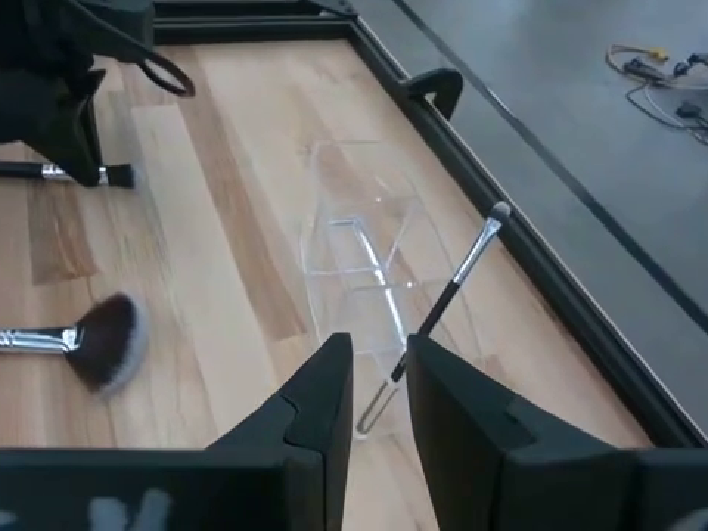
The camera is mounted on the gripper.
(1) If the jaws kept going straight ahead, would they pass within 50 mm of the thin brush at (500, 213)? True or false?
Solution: false
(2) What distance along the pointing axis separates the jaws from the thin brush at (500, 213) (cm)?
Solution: 16.0 cm more.
